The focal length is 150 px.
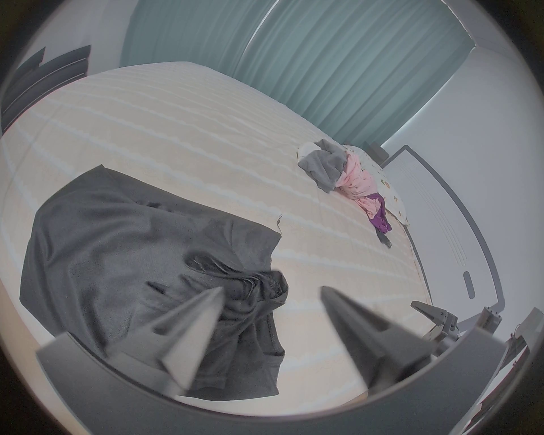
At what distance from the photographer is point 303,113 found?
4.091ft

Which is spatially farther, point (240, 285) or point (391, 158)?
point (391, 158)

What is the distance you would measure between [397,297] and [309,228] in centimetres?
40.1

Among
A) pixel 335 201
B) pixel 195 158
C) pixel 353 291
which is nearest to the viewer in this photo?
pixel 195 158

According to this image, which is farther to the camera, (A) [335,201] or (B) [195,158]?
(A) [335,201]

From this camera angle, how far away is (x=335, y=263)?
0.883 ft

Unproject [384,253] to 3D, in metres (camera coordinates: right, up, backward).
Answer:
(0.392, -0.123, -0.427)

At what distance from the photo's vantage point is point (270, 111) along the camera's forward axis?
64.1cm

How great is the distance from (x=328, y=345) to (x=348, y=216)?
1.114 ft

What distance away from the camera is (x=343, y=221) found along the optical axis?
1.242 feet

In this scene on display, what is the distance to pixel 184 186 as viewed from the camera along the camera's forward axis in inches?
7.60

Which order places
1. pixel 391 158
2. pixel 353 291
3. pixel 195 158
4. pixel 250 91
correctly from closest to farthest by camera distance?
pixel 195 158, pixel 353 291, pixel 250 91, pixel 391 158

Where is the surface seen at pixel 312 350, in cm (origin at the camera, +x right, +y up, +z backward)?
(5.6, -18.2, -15.5)

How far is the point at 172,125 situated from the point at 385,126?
1.884 m

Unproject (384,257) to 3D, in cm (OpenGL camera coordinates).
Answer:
(38.3, -13.2, -41.4)

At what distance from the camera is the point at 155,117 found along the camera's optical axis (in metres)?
0.230

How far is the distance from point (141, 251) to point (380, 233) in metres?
0.654

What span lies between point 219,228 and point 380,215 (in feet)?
2.044

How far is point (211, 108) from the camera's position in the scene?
1.184ft

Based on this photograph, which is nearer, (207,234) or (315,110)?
(207,234)

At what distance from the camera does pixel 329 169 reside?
0.404 meters

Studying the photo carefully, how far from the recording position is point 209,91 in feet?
1.444

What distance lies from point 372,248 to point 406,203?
0.913 m
